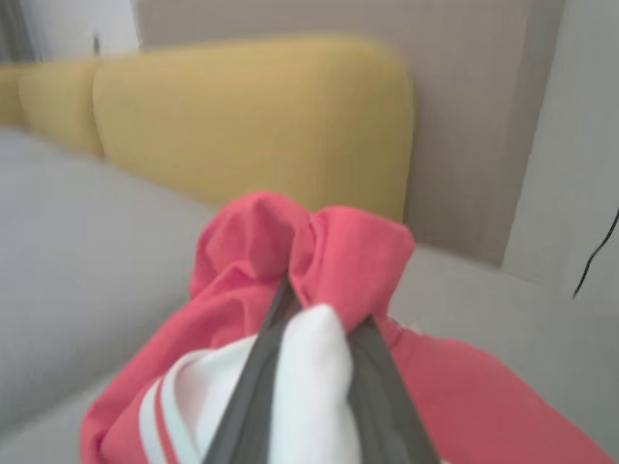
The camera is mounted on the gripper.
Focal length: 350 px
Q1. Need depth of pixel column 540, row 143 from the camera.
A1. Roughly 0.799 meters from the viewpoint.

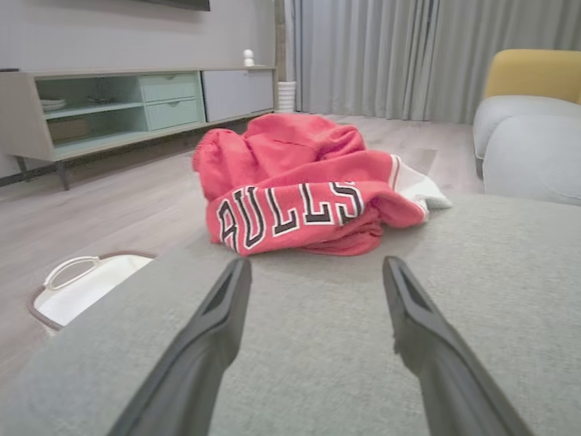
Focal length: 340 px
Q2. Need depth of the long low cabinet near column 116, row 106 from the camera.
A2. Roughly 1.781 meters from the viewpoint.

